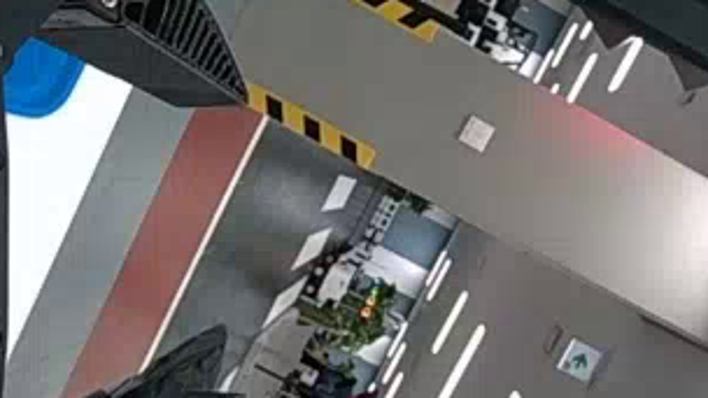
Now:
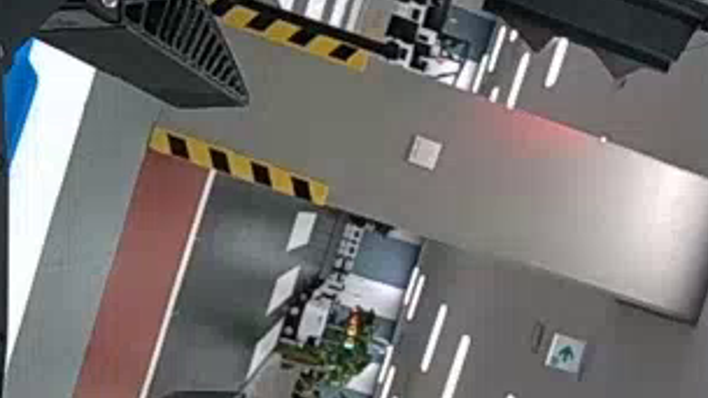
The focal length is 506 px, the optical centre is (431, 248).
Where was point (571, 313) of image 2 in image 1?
[593, 321]
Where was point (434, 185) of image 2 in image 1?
[479, 167]
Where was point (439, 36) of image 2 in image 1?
[508, 23]
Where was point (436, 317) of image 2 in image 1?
[456, 302]
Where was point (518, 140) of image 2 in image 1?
[572, 138]
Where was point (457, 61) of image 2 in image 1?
[522, 52]
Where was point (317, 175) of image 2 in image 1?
[367, 139]
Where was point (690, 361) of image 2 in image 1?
[706, 392]
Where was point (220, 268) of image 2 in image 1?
[255, 218]
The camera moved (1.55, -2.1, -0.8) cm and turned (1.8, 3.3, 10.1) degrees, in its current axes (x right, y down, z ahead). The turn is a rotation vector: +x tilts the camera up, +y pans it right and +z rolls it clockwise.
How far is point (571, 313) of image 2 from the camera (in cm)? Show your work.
Same point in image 1: (593, 321)
Lens distortion: small
With the camera's turn undone = (593, 321) rotated by (-1.8, -3.3, -10.1) degrees = (574, 309)
Parallax in y = 309 - 313 = -4 px, too small to triangulate
Estimated depth ~ 375.9 cm
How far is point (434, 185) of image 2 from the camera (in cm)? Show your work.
Same point in image 1: (479, 167)
Lens distortion: small
With the camera's turn undone = (479, 167) rotated by (-1.8, -3.3, -10.1) degrees = (436, 179)
Parallax in y = 179 - 185 = -6 px, too small to triangulate
Estimated depth ~ 225.9 cm
